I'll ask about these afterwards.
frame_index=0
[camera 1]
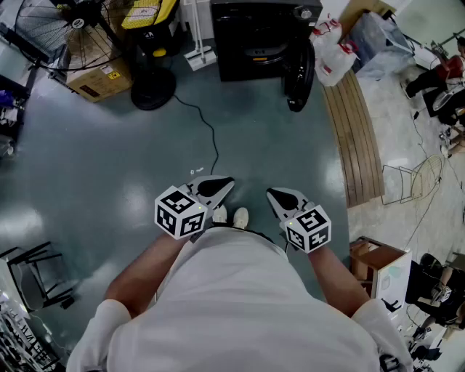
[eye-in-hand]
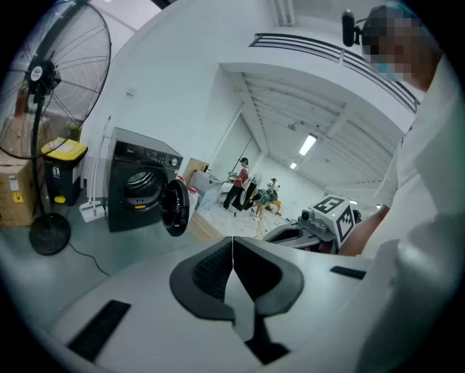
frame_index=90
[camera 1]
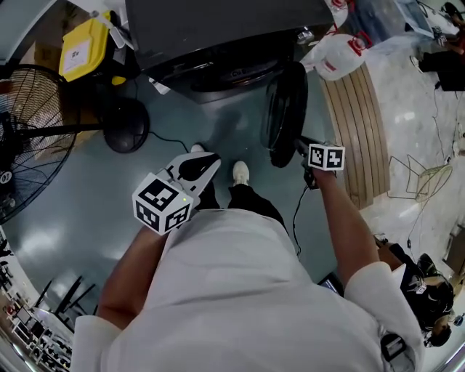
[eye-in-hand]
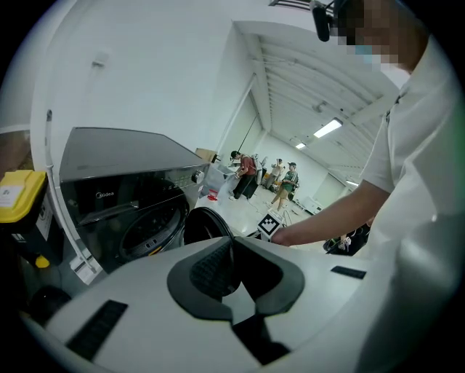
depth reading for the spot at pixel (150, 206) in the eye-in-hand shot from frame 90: 0.3 m.
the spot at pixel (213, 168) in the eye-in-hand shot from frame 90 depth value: 1.7 m.
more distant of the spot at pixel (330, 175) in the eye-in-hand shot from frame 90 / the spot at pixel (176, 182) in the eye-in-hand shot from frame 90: The spot at pixel (330, 175) in the eye-in-hand shot from frame 90.
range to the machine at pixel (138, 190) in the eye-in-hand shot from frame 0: 0.8 m.
